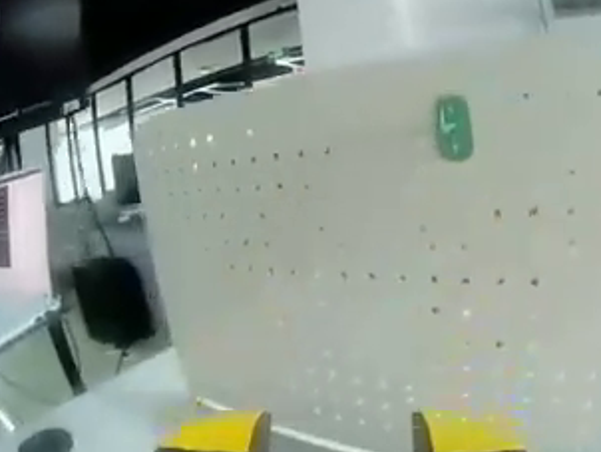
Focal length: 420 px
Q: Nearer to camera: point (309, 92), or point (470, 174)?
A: point (470, 174)
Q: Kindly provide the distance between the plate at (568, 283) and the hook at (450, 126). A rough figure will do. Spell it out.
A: one hundred thirty-seven millimetres
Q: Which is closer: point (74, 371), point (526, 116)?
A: point (526, 116)
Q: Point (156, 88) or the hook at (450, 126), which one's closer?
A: the hook at (450, 126)
